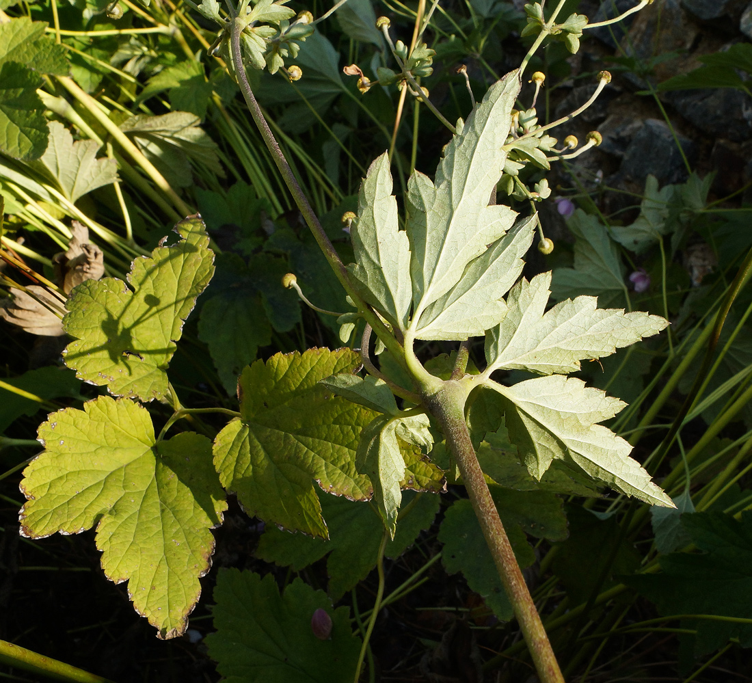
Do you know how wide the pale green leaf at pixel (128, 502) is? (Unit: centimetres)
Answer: Maybe 7.4 cm.
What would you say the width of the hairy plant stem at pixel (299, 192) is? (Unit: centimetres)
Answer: I'd estimate 0.4 cm.
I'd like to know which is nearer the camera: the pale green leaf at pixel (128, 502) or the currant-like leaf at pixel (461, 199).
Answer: The currant-like leaf is closest.
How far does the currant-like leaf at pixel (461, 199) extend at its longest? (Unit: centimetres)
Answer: Roughly 8.2 cm at its longest.
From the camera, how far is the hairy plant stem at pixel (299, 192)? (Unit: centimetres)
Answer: Around 30.1 cm.
